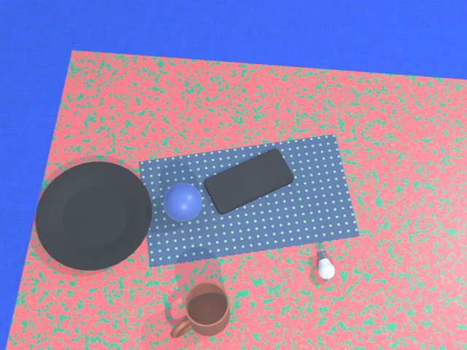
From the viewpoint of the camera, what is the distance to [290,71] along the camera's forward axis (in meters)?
1.32

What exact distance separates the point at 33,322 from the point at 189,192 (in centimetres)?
33.6

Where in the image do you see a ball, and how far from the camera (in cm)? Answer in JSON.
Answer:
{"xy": [182, 202], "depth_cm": 114.3}

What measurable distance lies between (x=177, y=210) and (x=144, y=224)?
7.5cm

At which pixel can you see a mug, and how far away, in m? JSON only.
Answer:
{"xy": [204, 310], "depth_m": 1.131}

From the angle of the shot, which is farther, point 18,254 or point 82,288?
point 18,254

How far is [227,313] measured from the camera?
3.461ft

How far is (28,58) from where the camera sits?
2.18m

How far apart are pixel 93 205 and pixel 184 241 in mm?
175

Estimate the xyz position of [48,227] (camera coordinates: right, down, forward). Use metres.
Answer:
(-0.320, 0.092, 1.182)

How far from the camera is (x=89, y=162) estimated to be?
4.029ft

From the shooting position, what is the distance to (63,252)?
1.16m

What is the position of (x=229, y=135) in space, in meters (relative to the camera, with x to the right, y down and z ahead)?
(-0.007, -0.072, 1.265)

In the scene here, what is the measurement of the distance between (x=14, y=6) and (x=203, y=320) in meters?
1.55

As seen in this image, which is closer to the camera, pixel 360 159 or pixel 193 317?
pixel 193 317

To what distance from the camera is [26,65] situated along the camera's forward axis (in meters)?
2.17

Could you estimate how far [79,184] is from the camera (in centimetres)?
121.9

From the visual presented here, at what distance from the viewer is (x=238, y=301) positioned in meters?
1.14

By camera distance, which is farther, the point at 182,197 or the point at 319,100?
the point at 319,100
